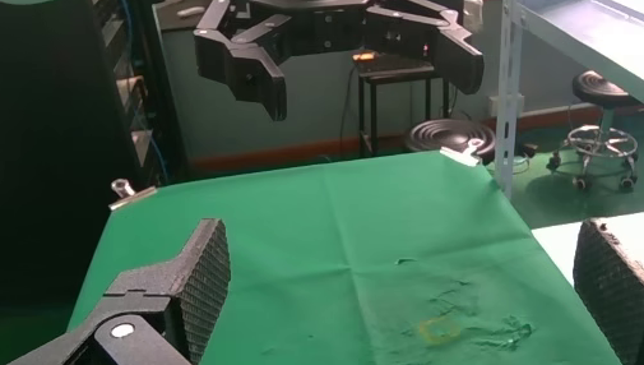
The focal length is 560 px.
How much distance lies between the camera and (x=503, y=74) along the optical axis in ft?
2.497

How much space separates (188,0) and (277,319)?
1926 mm

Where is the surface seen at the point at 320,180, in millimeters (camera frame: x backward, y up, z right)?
(-854, 2, 0)

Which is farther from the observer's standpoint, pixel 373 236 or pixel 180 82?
pixel 180 82

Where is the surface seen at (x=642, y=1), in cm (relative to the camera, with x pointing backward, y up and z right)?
(-62.9, 21.3, 37.7)

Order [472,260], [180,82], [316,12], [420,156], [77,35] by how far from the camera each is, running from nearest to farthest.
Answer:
[316,12], [472,260], [420,156], [77,35], [180,82]

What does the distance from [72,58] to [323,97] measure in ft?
3.557

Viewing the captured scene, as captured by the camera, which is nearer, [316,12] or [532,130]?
[316,12]

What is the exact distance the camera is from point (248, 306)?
2.077 ft

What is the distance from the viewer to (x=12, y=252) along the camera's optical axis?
178.9 centimetres

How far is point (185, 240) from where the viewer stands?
0.758m

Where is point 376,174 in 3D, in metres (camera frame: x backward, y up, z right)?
(-0.860, 0.012, 0.086)

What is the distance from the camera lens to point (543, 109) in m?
2.630

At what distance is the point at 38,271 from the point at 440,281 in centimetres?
158.9

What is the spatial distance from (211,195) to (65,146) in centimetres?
100.1

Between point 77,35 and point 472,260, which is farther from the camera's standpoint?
point 77,35

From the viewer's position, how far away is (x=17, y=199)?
171.5cm

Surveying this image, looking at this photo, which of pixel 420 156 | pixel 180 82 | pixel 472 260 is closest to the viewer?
pixel 472 260

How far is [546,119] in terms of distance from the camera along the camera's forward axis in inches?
103.69

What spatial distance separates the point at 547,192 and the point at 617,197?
27.2cm

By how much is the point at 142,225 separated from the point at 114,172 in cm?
100.3

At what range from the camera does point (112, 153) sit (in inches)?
66.98

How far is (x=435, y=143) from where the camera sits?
5.327 feet
